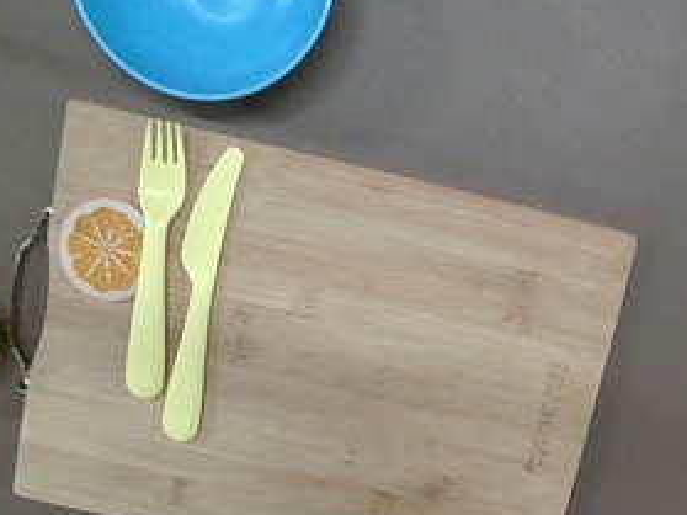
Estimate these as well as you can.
> Work out how far the surface at column 638, row 8 is from the camera's viewpoint.
(a) 31 cm
(b) 54 cm
(c) 18 cm
(b)
> How far is the surface at column 496, row 72 from where the picture was taken?
(a) 88 cm
(b) 55 cm
(b)
> Tell me how far into the scene the surface at column 198, row 65 sits, measured from the camera.
(a) 127 cm
(b) 36 cm
(c) 55 cm
(d) 83 cm
(c)
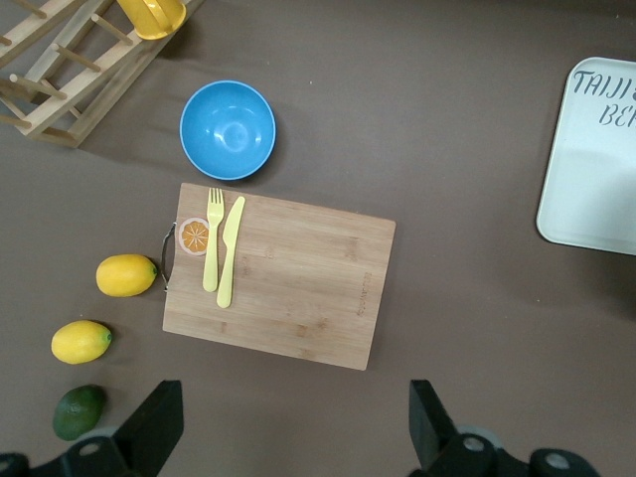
> Work out how far the surface at column 285, row 426 is from the camera's viewpoint.
(a) 63 cm
(b) 16 cm
(c) 31 cm
(d) 8 cm
(a)
> How far is the surface at column 402, row 69 from where the picture was taken?
(a) 121 cm
(b) 56 cm
(b)
> Tell me how far into the scene the surface at column 263, row 214 sits, measured from the camera.
(a) 28 cm
(b) 6 cm
(c) 58 cm
(d) 13 cm
(c)
